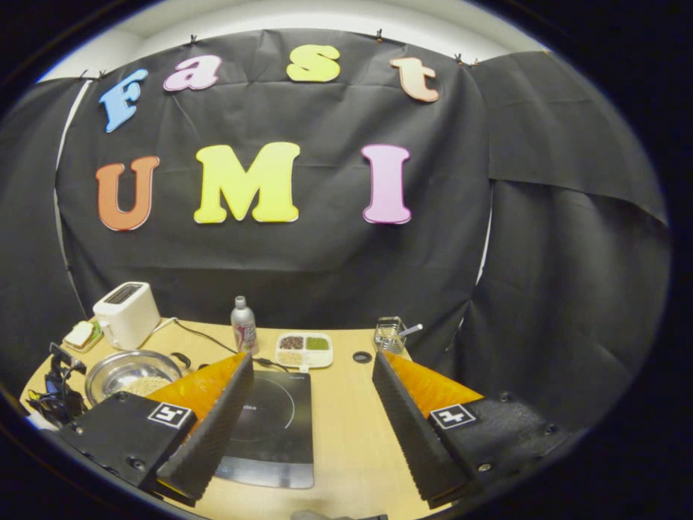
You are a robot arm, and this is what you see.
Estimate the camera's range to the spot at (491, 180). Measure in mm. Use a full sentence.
Seen from the camera, the spot at (491, 180) lies at a depth of 811 millimeters.
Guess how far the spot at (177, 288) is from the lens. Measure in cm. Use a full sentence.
From the viewpoint of this photo, the spot at (177, 288) is 72.7 centimeters away.
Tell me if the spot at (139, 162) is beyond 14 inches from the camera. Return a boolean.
True
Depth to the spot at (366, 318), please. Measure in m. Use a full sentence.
The camera is separated from the spot at (366, 318) by 0.886 meters.
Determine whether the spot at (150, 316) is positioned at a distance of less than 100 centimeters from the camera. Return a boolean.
True
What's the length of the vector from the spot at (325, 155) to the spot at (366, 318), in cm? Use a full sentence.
The segment joining the spot at (325, 155) and the spot at (366, 318) has a length of 67.6 centimeters.
